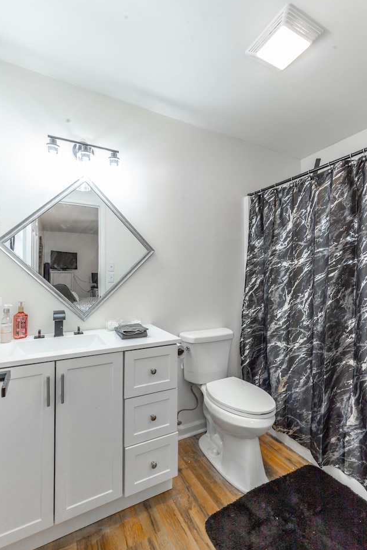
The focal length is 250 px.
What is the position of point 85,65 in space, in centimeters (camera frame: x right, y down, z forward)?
(-57, -123, 148)

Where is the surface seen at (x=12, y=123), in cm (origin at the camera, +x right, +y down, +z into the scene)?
(-99, -88, 147)

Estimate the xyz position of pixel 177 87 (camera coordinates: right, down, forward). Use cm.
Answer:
(-4, -122, 164)

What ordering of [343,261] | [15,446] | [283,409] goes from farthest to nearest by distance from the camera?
[283,409] → [343,261] → [15,446]

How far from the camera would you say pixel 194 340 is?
1.88m

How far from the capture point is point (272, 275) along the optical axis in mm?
2043

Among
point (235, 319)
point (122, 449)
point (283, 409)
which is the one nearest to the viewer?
point (122, 449)

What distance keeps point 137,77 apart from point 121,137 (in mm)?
369

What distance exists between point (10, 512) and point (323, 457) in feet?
5.63

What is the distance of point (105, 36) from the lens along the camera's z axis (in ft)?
4.25

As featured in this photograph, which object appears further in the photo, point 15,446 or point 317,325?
point 317,325

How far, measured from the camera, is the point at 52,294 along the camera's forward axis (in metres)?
1.57

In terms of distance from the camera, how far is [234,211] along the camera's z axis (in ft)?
7.48

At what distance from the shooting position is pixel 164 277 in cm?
194

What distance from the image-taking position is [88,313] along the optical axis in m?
1.65

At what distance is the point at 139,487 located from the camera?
4.45ft

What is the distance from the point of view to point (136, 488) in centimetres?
135

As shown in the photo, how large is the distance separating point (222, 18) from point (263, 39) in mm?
238

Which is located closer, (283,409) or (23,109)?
(23,109)

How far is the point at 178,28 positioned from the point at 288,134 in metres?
1.32

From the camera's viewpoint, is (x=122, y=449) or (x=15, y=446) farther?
(x=122, y=449)

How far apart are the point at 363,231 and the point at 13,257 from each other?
6.68 ft

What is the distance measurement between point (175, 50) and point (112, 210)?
965 millimetres
